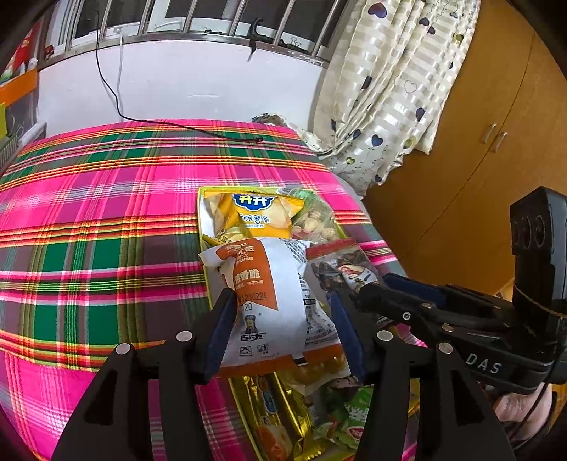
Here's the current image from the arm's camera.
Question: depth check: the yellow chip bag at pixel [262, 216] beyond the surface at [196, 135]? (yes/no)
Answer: no

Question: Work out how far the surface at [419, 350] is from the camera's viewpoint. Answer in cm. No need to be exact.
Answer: 7

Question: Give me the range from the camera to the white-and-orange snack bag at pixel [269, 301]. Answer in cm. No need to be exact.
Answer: 11

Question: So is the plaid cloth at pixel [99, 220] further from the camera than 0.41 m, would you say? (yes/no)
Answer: no

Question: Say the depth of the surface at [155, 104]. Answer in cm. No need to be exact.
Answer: 50

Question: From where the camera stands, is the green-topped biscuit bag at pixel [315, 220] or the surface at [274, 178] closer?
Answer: green-topped biscuit bag at pixel [315, 220]

